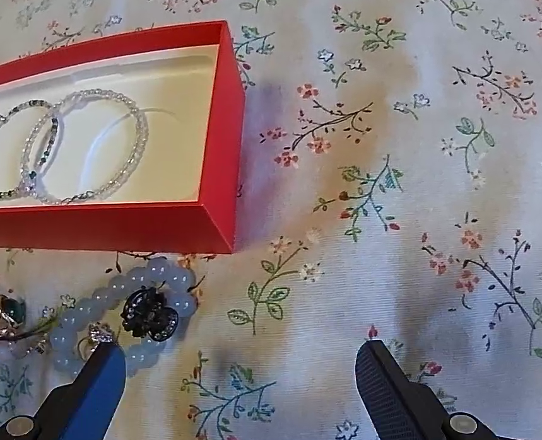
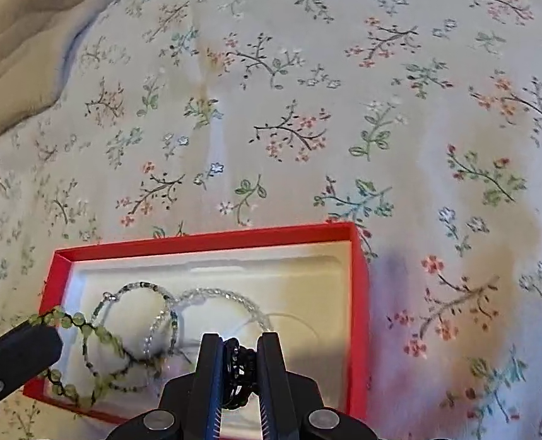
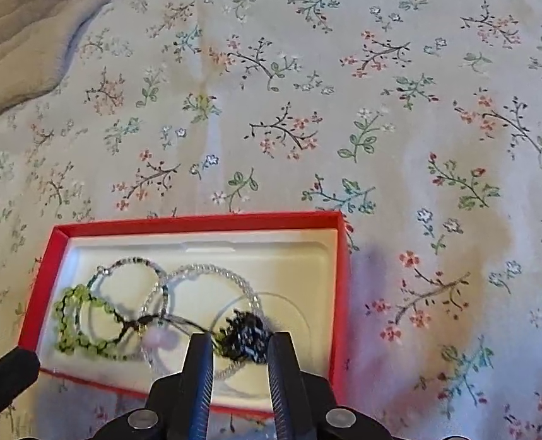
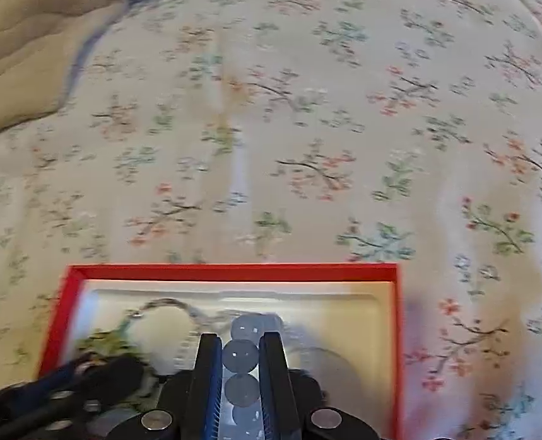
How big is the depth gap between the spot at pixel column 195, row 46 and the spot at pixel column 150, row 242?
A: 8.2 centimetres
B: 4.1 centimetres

A

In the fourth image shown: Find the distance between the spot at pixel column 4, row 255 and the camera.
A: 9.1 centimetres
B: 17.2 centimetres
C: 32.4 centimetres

C

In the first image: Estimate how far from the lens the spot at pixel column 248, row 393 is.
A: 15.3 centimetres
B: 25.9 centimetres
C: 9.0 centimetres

A

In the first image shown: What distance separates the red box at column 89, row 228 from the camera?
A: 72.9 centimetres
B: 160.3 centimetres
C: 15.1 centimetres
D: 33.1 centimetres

C

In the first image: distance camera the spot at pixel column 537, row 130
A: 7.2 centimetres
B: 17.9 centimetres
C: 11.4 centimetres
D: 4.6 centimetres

B

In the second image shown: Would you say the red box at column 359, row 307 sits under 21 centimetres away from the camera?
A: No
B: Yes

B

